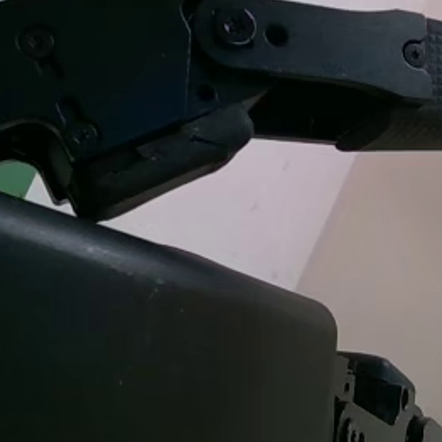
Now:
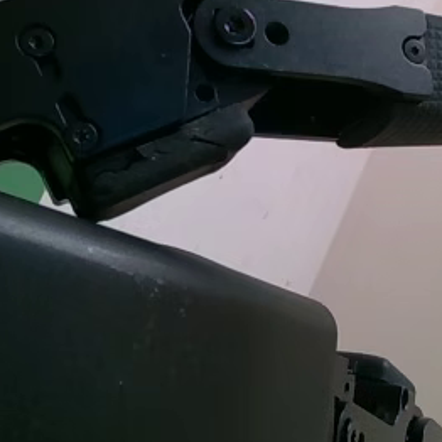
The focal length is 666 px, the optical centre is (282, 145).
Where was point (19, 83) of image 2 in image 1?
on the gripper
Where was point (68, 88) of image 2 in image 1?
on the gripper
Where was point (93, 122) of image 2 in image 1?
on the gripper
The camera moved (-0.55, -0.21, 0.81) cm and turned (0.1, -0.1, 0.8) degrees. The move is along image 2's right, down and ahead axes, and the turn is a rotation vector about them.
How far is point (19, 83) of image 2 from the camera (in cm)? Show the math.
In image 1: it moves with the camera, so can't triangulate
Depth ≈ 7.3 cm
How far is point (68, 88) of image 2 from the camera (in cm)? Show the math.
In image 1: it moves with the camera, so can't triangulate
Depth ≈ 7.5 cm
